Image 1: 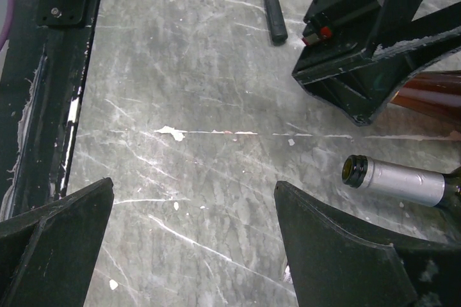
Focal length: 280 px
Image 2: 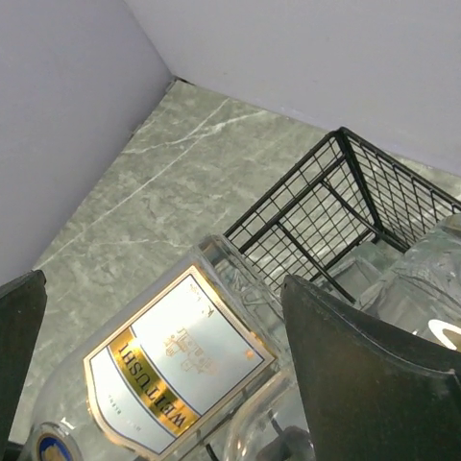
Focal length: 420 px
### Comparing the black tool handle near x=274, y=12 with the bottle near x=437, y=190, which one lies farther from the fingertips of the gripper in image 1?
The black tool handle.

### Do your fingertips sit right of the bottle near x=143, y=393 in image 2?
Yes.

